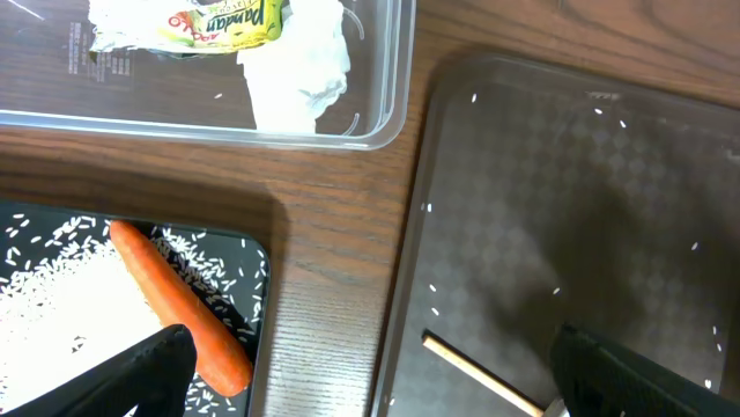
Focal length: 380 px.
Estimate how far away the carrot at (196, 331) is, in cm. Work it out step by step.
True size: about 14.0 cm
Edges: (111, 225), (243, 389)
Size in the image = sqrt((243 - 111)^2 + (389 - 225)^2) = 211 px
Distance = focal length * true size / size in the image = 380 * 14.0 / 211 = 25.2 cm
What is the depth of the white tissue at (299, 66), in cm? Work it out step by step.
True size: about 7.0 cm
Edges: (244, 66), (349, 66)
Size in the image = 349 - 244 = 105 px
Distance = focal length * true size / size in the image = 380 * 7.0 / 105 = 25.3 cm
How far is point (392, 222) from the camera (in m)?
0.281
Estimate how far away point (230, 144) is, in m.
0.268
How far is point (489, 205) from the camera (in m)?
0.285
